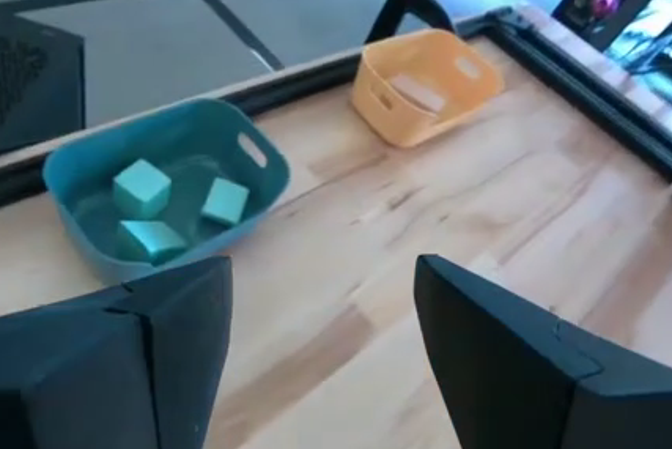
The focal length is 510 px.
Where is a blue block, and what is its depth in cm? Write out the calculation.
Position in the image: (140, 186)
Edge pixels: (120, 208), (164, 175)
Size in pixels = √((164 − 120)² + (208 − 175)²) = 55 px
Physical size ≈ 4.0 cm
Distance from the camera = focal length × physical size / size in pixels = 510 × 4.0 / 55 = 37.1 cm
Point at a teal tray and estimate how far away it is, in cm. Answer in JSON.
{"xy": [197, 139], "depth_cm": 41.7}
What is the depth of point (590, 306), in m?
0.457
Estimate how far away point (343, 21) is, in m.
2.282
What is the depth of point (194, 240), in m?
0.384
